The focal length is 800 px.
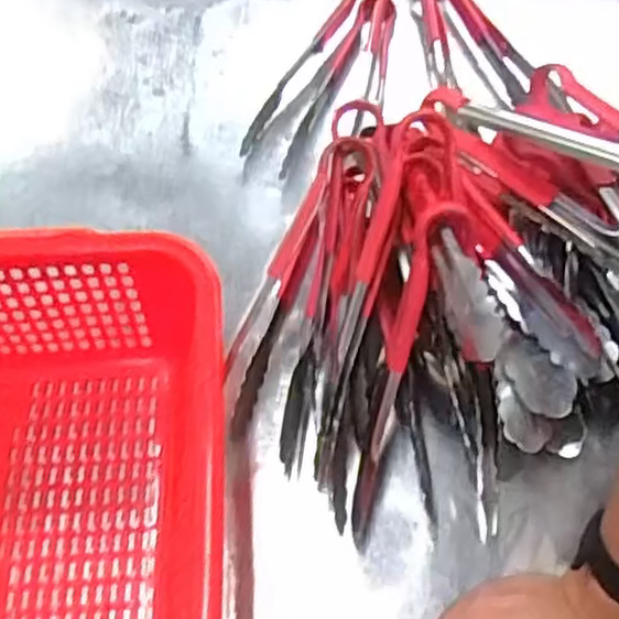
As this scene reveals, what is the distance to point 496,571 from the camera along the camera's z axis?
1.871ft

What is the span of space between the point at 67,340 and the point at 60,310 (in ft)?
0.121

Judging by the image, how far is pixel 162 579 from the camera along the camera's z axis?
57.4 cm

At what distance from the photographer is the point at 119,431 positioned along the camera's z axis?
621 millimetres

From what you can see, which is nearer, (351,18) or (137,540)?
(137,540)

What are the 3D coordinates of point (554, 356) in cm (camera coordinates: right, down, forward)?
(15.3, 2.9, 48.7)

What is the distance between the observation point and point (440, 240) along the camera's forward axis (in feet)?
1.675

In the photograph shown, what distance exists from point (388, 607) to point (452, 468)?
109mm

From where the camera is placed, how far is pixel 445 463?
0.606 meters

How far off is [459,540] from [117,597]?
0.800ft

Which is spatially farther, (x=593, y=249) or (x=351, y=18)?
(x=351, y=18)

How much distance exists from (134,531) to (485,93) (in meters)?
0.468

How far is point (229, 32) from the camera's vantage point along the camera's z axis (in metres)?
0.809

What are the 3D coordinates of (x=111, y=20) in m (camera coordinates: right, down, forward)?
(-0.191, -0.282, 0.793)

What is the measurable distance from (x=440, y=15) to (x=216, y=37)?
8.85 inches

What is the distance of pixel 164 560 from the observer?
1.890ft

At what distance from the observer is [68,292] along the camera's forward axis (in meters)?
0.581

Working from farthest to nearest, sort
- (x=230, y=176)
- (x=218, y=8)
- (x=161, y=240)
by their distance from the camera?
(x=218, y=8) → (x=230, y=176) → (x=161, y=240)

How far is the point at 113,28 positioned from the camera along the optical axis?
792 millimetres

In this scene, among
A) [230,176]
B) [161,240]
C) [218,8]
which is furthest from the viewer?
[218,8]

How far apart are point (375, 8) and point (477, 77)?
0.119 meters

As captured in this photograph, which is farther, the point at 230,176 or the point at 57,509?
the point at 230,176

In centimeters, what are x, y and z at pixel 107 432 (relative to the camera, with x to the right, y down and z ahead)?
(-14.8, 9.1, 62.0)
